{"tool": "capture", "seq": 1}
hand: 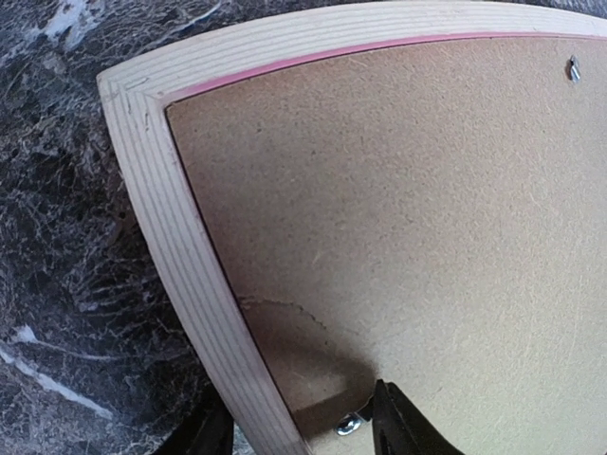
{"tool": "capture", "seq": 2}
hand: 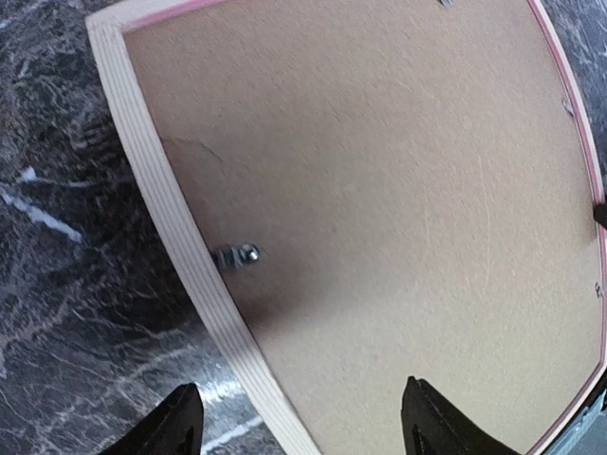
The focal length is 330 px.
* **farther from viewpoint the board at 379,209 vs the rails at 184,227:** The board
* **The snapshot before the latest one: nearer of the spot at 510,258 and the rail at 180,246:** The rail at 180,246
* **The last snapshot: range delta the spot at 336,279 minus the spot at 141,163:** 24 mm
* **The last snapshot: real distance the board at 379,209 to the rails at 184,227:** 93 mm
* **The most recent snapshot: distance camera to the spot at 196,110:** 135 mm
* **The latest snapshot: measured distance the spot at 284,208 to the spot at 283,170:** 17 mm
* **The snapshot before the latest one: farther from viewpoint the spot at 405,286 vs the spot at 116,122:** The spot at 405,286
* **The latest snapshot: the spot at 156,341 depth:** 134 mm
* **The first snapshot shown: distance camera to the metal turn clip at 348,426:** 104 mm
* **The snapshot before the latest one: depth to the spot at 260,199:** 94 mm
